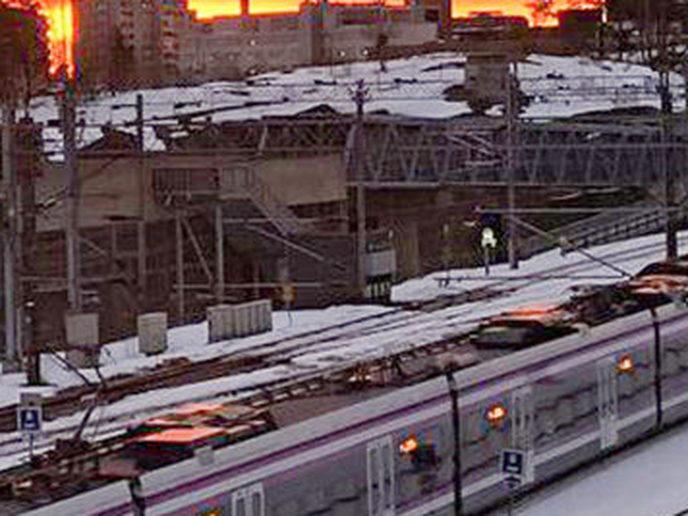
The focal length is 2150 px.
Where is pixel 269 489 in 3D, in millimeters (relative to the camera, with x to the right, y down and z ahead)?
(-1081, 3381, 31250)

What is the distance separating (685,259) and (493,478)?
20376 millimetres

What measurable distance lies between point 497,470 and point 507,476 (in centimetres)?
54

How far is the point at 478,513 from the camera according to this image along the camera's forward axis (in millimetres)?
39399

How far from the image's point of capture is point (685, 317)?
1918 inches

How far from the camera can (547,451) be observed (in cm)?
4179

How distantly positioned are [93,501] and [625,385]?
20.7m

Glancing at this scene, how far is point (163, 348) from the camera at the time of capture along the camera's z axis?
222 ft

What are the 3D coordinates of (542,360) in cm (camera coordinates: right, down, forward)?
(375, 195, 4124)

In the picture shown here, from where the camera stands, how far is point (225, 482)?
98.3 ft

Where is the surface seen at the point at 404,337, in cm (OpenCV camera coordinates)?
(198, 259, 7057)

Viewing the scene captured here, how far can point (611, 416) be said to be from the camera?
147ft

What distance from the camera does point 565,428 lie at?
140ft

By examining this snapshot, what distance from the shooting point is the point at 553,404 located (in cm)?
4189

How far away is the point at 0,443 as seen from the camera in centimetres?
4956
